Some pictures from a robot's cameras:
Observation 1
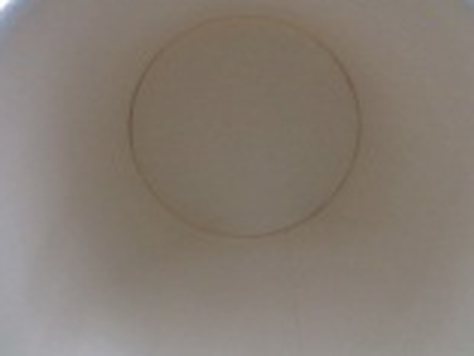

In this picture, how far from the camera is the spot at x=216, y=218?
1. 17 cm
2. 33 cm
1. 17 cm
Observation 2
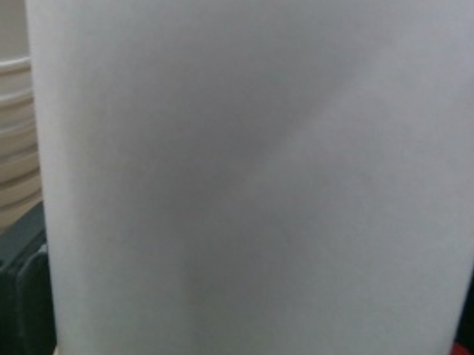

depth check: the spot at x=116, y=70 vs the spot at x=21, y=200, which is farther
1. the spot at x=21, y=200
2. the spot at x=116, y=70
1. the spot at x=21, y=200
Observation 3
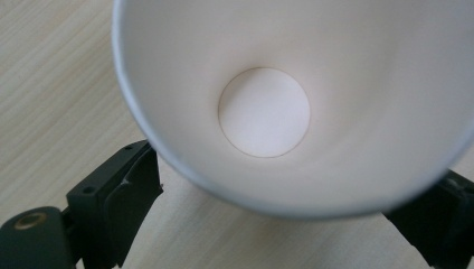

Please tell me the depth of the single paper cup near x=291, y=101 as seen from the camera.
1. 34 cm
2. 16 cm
2. 16 cm
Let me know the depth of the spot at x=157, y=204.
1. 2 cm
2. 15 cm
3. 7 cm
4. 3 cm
2. 15 cm
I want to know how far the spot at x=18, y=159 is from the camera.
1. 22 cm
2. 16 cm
2. 16 cm
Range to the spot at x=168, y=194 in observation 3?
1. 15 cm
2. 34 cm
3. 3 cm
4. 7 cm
1. 15 cm
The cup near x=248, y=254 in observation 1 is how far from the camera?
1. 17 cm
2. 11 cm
1. 17 cm
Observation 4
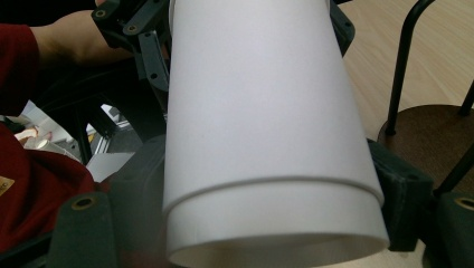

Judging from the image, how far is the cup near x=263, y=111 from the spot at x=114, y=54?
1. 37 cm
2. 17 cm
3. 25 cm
1. 37 cm
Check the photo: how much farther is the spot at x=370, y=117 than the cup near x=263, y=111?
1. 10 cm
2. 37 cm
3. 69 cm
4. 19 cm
4. 19 cm
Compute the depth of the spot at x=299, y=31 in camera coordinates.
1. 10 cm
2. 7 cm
2. 7 cm
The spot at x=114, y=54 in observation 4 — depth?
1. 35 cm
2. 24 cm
1. 35 cm
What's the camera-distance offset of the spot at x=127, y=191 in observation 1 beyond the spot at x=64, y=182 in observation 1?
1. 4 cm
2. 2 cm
1. 4 cm
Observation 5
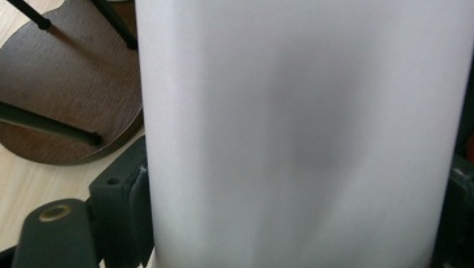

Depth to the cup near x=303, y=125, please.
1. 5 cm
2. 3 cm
1. 5 cm
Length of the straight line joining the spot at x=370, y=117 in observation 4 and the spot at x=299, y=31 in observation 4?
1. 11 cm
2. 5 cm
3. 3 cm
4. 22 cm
4. 22 cm
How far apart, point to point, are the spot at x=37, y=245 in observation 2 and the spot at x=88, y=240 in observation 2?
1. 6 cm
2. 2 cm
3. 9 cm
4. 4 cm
2. 2 cm
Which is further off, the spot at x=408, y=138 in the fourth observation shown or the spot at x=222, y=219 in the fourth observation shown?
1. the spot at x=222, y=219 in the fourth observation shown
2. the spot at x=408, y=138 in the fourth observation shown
2. the spot at x=408, y=138 in the fourth observation shown
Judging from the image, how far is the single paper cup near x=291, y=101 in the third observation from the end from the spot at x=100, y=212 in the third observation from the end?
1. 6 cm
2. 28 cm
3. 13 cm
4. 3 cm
3. 13 cm
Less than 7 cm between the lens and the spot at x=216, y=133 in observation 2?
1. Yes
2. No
1. Yes
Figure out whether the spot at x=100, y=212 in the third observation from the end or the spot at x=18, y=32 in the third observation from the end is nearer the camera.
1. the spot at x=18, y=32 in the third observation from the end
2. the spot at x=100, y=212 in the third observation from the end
2. the spot at x=100, y=212 in the third observation from the end
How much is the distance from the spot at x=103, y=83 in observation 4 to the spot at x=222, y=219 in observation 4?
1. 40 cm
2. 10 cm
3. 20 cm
1. 40 cm
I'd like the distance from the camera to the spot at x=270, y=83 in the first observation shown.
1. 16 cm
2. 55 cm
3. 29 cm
1. 16 cm
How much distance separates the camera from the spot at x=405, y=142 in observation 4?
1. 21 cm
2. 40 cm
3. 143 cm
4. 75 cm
1. 21 cm
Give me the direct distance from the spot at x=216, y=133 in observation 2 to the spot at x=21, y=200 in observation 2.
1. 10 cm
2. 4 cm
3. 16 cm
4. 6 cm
3. 16 cm
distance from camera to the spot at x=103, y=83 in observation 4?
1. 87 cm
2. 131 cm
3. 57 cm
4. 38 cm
4. 38 cm
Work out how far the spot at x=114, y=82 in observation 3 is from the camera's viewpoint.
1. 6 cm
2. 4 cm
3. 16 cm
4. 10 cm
3. 16 cm
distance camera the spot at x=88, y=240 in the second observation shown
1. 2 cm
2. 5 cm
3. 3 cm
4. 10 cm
2. 5 cm
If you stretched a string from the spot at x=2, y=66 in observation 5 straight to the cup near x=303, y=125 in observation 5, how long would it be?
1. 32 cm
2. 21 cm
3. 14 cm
2. 21 cm
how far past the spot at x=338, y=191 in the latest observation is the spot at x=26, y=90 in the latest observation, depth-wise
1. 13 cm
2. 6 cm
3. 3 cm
1. 13 cm
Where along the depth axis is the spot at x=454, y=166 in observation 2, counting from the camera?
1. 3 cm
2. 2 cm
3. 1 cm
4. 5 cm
4. 5 cm
